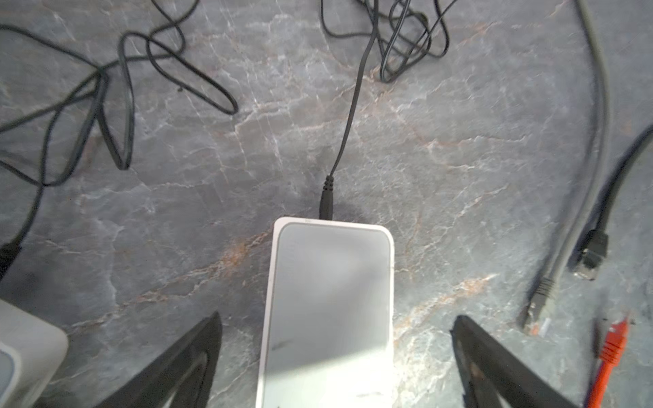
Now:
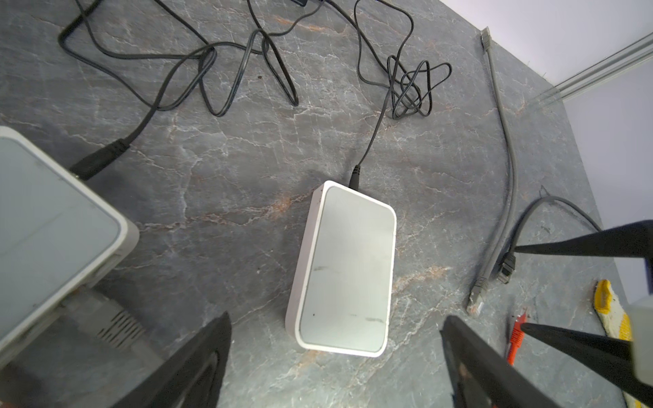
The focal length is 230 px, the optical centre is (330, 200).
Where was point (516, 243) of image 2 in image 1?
[611, 209]
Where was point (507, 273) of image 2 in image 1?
[592, 265]
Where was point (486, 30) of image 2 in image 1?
out of view
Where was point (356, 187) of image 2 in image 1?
[330, 207]
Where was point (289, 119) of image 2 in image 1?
[230, 134]
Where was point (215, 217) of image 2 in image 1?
[152, 294]
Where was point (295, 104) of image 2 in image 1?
[233, 111]
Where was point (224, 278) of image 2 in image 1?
hidden
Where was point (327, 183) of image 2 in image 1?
[279, 221]
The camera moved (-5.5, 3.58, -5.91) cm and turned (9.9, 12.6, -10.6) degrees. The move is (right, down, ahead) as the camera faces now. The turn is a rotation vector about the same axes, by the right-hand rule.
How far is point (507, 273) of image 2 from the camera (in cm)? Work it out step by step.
In image 1: (592, 265)
Lens distortion: small
With the camera's turn undone = (592, 265) rotated by (-9.9, -12.6, 10.6) degrees = (495, 332)
Shift in y = 332 − 273 = 59 px
Pixels from centre = 332 − 200 = 132 px
Depth = (focal length × move down − pixels from centre × move ahead) / shift = (230 × 3.58 − 132 × (-5.91)) / 59 = (823.4 − (-780.12)) / 59 = 1603.52 / 59 = 27.2 cm
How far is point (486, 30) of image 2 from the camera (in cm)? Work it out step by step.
In image 1: out of view, so can't triangulate
Depth ≈ 41.8 cm
